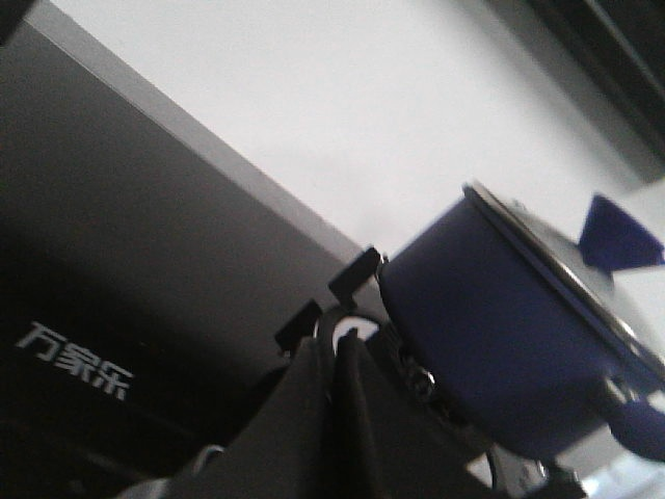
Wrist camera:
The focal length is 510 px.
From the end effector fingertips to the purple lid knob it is 9.3 inches.
